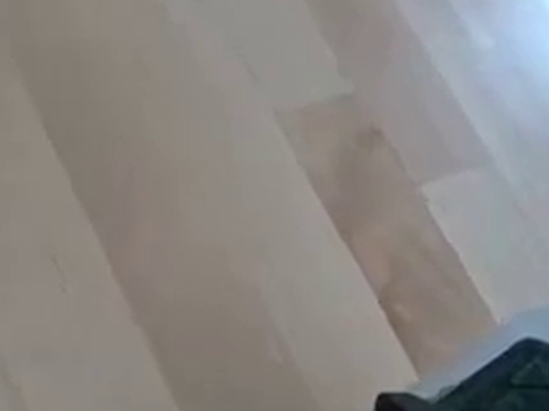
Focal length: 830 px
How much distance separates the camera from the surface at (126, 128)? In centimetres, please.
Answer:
30.4 centimetres
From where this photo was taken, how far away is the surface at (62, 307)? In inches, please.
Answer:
10.2 inches
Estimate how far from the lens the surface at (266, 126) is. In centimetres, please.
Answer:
33.5 centimetres
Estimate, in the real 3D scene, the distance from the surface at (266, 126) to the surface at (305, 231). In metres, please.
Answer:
0.046 metres
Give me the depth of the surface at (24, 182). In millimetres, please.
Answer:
274 millimetres
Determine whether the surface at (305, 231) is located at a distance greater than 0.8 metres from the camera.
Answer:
no
